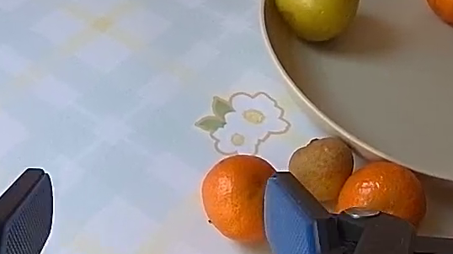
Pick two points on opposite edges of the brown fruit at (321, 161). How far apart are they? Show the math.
Real size ≈ 2.4 cm
Edges: (305, 145), (343, 183)
Apparent size = sqrt((343 - 305)^2 + (183 - 145)^2) = 54 px
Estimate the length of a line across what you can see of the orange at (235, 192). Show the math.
Real size ≈ 3.3 cm
Edges: (228, 237), (241, 155)
Apparent size = sqrt((241 - 228)^2 + (237 - 155)^2) = 83 px
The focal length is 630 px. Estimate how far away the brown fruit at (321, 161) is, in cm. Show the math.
Distance from the camera = focal length * real size / apparent size = 630 * 2.4 / 54 = 28.0 cm
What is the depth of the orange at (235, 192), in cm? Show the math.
Distance from the camera = focal length * real size / apparent size = 630 * 3.3 / 83 = 25.0 cm
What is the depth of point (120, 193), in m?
0.268
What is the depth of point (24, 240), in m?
0.111
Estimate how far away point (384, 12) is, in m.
0.372
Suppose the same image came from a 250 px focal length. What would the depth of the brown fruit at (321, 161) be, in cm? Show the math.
Distance from the camera = focal length * real size / apparent size = 250 * 2.4 / 54 = 11.1 cm
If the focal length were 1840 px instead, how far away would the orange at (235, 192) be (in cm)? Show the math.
Distance from the camera = focal length * real size / apparent size = 1840 * 3.3 / 83 = 73.2 cm
